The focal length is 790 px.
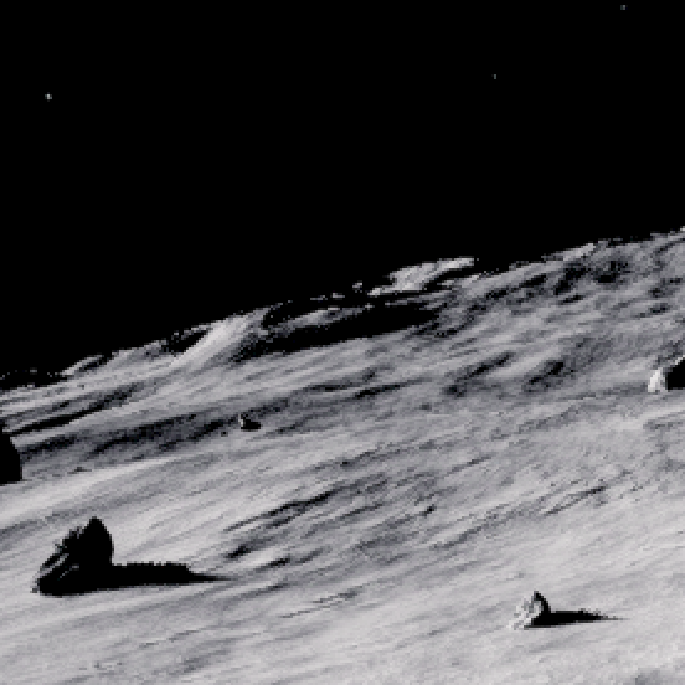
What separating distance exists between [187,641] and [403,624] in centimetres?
461

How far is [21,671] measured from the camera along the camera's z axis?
50.1 feet

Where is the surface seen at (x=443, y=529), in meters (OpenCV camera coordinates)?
(3.05, 5.82, 24.48)

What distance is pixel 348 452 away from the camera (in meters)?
47.0

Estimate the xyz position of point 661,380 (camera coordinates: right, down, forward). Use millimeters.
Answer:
(23807, 3081, 60049)

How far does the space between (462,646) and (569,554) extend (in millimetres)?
7483

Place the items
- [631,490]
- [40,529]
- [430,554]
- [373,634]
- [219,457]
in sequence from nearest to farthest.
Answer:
[373,634] → [430,554] → [631,490] → [40,529] → [219,457]

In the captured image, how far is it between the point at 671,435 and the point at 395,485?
446 inches

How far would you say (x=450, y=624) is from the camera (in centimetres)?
1369

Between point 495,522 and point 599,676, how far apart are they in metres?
15.6

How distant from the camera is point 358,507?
30906 mm

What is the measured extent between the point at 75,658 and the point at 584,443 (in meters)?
24.5

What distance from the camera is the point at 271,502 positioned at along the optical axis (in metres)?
35.9

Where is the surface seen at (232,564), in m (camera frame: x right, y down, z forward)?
(-3.57, 7.23, 25.57)

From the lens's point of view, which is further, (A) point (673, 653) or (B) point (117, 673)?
(B) point (117, 673)

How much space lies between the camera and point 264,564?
24591 mm

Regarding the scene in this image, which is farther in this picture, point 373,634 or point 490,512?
point 490,512

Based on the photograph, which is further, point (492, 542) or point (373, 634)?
point (492, 542)

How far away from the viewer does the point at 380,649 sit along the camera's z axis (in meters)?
12.5

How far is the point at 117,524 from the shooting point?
3971 centimetres

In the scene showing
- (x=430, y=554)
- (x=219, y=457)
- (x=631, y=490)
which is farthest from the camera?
(x=219, y=457)

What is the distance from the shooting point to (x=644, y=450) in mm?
30381

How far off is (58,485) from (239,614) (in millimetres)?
55850
